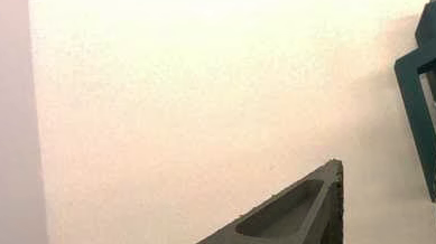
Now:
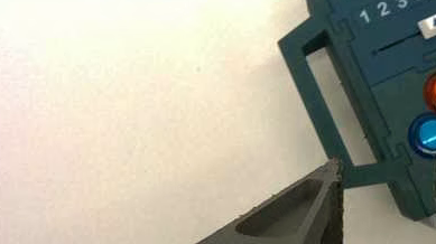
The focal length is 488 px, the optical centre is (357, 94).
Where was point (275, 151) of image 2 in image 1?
[364, 157]
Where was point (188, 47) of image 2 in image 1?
[301, 50]
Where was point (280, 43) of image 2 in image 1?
[398, 61]
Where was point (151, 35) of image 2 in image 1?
[269, 34]
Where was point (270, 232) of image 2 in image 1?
on the gripper
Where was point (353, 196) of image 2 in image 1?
[430, 210]
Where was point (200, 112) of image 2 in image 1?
[302, 110]
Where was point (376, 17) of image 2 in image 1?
out of view
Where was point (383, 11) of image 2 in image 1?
out of view
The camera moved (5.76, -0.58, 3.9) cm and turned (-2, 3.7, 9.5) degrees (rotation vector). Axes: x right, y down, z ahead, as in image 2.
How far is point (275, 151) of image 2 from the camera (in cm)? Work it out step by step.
Match in image 1: (364, 157)
Lens distortion: small
With the camera's turn undone = (364, 157) rotated by (2, -3.7, -9.5) degrees = (342, 140)
Disparity in x = 342 − 275 = 67 px
Pixels from centre = 342 − 357 = -15 px
Depth = (focal length × move right − pixels from centre × move ahead) ÷ disparity = (488 × 5.76 − (-15) × 3.9) ÷ 67 = (2810.88 − (-58.5)) ÷ 67 = 2869.38 ÷ 67 = 42.8 cm
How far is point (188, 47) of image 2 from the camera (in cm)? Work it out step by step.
Match in image 1: (301, 50)
Lens distortion: small
With the camera's turn undone = (301, 50) rotated by (2, -3.7, -9.5) degrees = (261, 45)
Disparity in x = 261 − 188 = 73 px
Pixels from centre = 261 − 357 = -96 px
Depth = (focal length × move right − pixels from centre × move ahead) ÷ disparity = (488 × 5.76 − (-96) × 3.9) ÷ 73 = (2810.88 − (-374.4)) ÷ 73 = 3185.28 ÷ 73 = 43.6 cm
